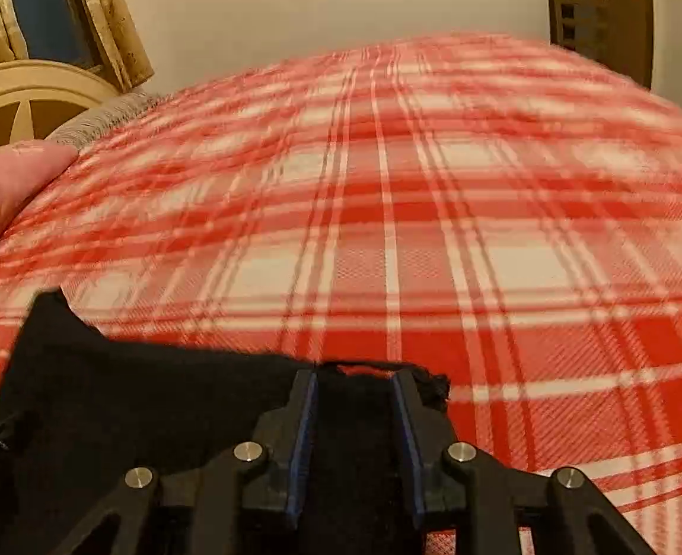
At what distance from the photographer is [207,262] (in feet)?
0.896

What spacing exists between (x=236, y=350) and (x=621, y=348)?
0.208m

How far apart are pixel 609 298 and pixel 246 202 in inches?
12.18

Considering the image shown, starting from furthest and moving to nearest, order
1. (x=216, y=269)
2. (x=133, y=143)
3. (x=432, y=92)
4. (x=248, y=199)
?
(x=133, y=143), (x=432, y=92), (x=248, y=199), (x=216, y=269)

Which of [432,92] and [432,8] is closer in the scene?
[432,92]

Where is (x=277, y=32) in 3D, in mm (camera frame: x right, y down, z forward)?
(-375, -1420, 1753)

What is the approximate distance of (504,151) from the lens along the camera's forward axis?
320 millimetres

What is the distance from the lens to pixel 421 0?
164.5cm

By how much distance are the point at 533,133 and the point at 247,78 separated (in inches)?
40.18

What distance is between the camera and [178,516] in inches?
2.39

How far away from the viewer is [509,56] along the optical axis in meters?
0.705

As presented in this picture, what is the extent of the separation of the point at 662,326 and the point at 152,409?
11.14 inches

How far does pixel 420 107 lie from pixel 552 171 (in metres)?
0.223

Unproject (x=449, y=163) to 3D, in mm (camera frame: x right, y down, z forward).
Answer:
(99, -105, 314)

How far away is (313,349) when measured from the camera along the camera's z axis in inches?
7.29

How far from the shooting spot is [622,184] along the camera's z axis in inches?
9.73

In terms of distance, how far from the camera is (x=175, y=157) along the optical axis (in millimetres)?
528

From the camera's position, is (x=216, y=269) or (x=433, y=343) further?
(x=216, y=269)

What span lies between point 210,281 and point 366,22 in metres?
2.113

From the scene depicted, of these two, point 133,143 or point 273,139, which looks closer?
point 273,139

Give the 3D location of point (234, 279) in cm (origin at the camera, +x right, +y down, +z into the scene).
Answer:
(-7.4, 0.1, 24.5)

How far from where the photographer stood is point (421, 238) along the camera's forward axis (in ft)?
0.777

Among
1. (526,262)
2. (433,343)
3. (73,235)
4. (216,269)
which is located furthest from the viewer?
(73,235)
